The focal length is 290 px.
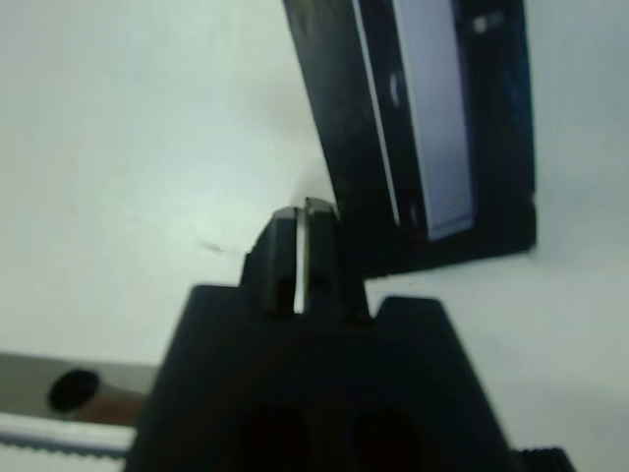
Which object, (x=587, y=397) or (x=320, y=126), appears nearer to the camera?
(x=320, y=126)

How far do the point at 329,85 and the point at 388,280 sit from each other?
7.6 cm

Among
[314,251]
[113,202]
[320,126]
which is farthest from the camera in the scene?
[113,202]

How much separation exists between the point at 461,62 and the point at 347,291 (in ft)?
0.255

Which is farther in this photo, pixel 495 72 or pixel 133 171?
pixel 133 171

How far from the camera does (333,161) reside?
0.099 meters

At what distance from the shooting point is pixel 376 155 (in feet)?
0.316

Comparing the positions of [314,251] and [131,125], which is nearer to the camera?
[314,251]

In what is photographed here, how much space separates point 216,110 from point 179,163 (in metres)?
0.026

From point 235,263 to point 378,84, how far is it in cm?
8.7

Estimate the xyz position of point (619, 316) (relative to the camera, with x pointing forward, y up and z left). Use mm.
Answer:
(114, -32, -132)

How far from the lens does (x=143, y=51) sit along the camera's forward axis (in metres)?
0.099

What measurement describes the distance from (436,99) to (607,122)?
0.056m

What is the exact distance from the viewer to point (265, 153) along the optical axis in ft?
0.352

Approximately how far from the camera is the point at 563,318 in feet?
0.385

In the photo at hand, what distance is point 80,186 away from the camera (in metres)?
0.122

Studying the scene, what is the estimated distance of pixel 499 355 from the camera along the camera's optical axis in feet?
0.422

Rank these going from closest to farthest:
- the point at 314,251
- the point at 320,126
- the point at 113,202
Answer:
the point at 314,251 < the point at 320,126 < the point at 113,202

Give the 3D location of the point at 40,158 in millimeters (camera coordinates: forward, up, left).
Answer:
(119, 33, 107)

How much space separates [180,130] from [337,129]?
0.191ft

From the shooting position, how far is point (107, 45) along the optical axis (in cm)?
10.0

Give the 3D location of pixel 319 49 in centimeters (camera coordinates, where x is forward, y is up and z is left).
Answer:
(9.0, 5.8, -0.7)

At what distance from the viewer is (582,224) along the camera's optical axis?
4.02 inches
